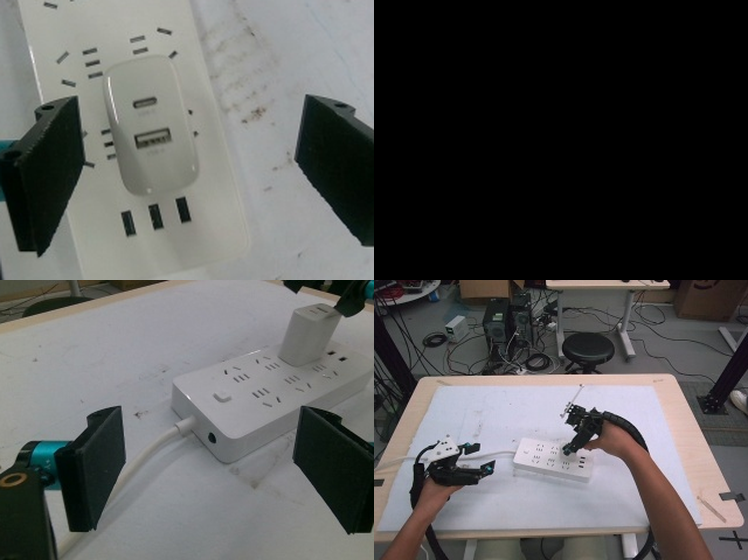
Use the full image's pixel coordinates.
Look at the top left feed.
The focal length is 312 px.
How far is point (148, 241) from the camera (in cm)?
15.2
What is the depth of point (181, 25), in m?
0.16
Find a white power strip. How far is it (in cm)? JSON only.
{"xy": [78, 26], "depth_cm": 16.0}
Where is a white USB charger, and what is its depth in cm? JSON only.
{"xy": [149, 124], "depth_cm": 15.6}
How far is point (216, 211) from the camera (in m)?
0.15
